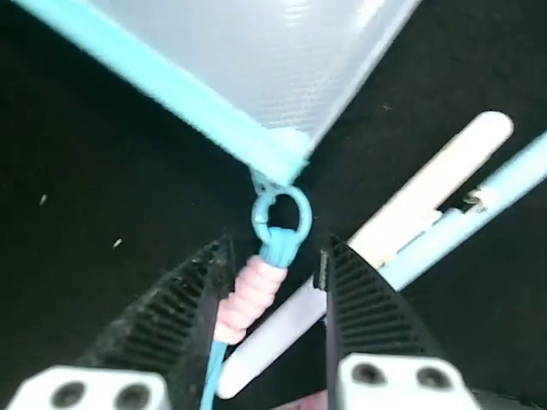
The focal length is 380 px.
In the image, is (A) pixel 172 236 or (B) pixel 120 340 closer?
(B) pixel 120 340

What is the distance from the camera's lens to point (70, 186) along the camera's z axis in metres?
0.134

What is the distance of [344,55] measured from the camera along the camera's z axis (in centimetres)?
13.3

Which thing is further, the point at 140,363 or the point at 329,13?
the point at 329,13

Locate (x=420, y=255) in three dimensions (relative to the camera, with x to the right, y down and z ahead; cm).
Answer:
(5.1, 1.9, 14.2)

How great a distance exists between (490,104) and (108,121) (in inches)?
5.40

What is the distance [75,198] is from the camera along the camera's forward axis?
5.30 inches

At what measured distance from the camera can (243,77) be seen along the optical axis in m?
0.131

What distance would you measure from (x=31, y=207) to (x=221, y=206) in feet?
0.213

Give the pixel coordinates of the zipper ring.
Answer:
(279, 214)

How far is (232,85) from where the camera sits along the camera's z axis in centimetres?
13.2

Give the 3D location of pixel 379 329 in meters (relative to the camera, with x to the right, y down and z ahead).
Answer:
(0.023, 0.029, 0.091)

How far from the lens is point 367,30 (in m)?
0.133

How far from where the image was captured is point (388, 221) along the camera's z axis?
0.458 ft

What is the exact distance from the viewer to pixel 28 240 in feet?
0.442

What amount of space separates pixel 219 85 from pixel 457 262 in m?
0.111

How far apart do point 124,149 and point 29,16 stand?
0.168 feet
